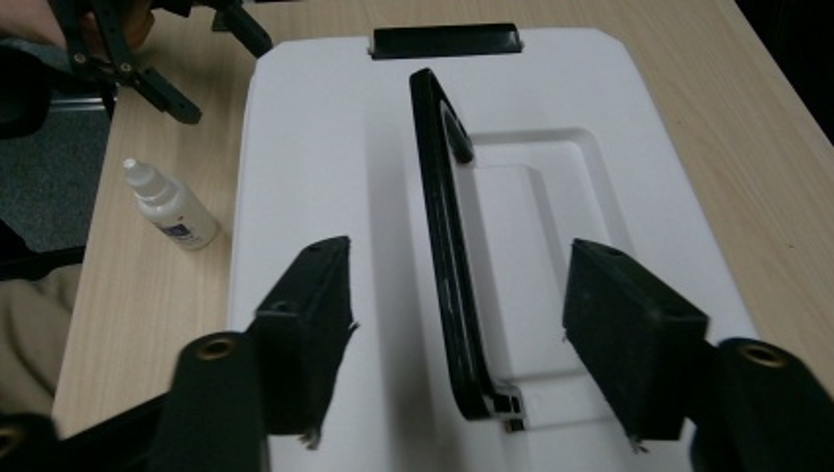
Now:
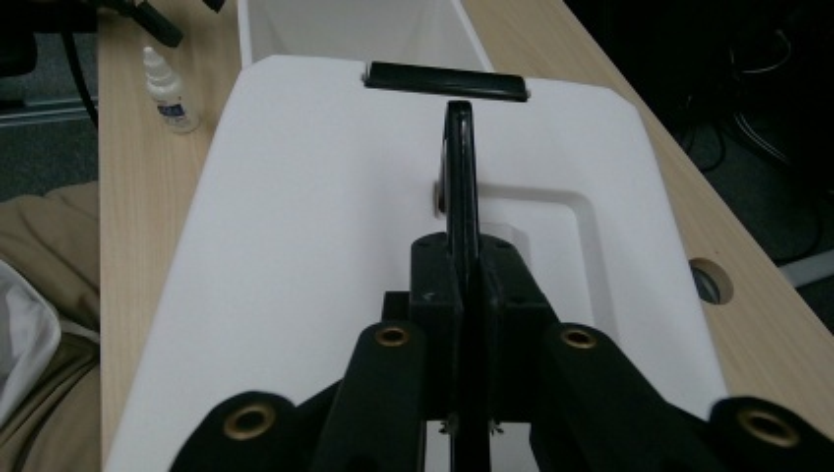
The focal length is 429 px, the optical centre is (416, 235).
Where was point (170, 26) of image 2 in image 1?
[184, 103]
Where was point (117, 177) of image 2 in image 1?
[94, 315]
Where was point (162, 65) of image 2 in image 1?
[153, 182]
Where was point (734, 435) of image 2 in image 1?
on the gripper
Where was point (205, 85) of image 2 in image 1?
[235, 171]
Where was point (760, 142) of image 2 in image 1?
out of view
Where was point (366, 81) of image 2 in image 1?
moved
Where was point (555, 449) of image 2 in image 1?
on the gripper
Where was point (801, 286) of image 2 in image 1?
out of view
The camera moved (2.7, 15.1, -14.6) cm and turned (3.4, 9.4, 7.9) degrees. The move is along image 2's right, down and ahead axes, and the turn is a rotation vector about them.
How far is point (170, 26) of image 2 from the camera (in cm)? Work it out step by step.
In image 1: (184, 103)
Lens distortion: small
Without the rotation = (184, 103) rotated by (-3.4, -9.4, -7.9) degrees = (71, 158)
Shift in y = 158 − 26 = 132 px
Pixels from centre = 158 − 235 = -77 px
Depth = (focal length × move down − pixels from centre × move ahead) ÷ shift = (429 × 15.1 − (-77) × (-14.6)) ÷ 132 = (6477.9 − 1124.2) ÷ 132 = 5353.7 ÷ 132 = 40.6 cm
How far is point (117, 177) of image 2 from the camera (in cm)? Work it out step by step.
In image 1: (94, 315)
Lens distortion: small
Without the rotation = (94, 315) rotated by (-3.4, -9.4, -7.9) degrees = (-20, 413)
Shift in y = 413 − 177 = 236 px
Pixels from centre = 413 − 235 = 178 px
Depth = (focal length × move down − pixels from centre × move ahead) ÷ shift = (429 × 15.1 − 178 × (-14.6)) ÷ 236 = (6477.9 − (-2598.8)) ÷ 236 = 9076.7 ÷ 236 = 38.5 cm
